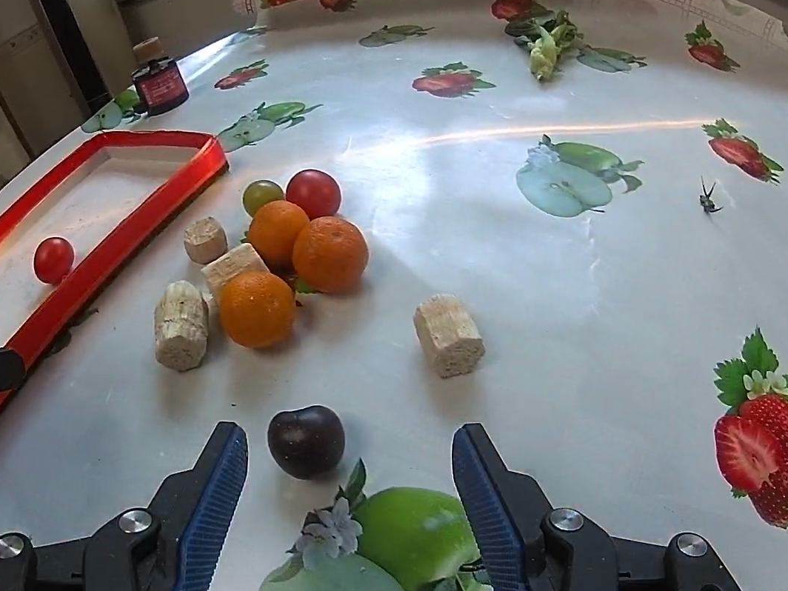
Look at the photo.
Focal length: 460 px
- the beige block at (447, 334) measured width: 23 mm
- true distance the red tomato at (312, 190) to the beige block at (447, 334): 121 mm
- the red tomato at (312, 190) camera range: 246 mm
- depth to the beige block at (447, 334): 172 mm
